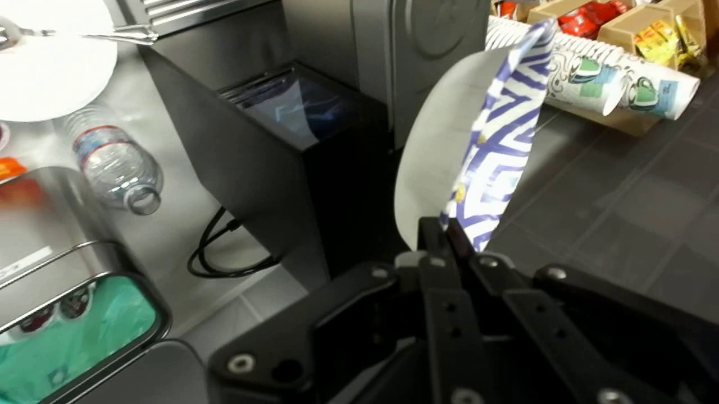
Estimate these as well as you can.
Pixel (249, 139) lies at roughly 33.4 centimetres from the camera.
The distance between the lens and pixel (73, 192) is 43.3 centimetres.
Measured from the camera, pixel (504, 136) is 22.0 centimetres away.
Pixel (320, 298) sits 10.8 centimetres from the camera.
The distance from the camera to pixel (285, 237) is 39.9 centimetres.
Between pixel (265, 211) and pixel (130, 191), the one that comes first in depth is pixel (130, 191).
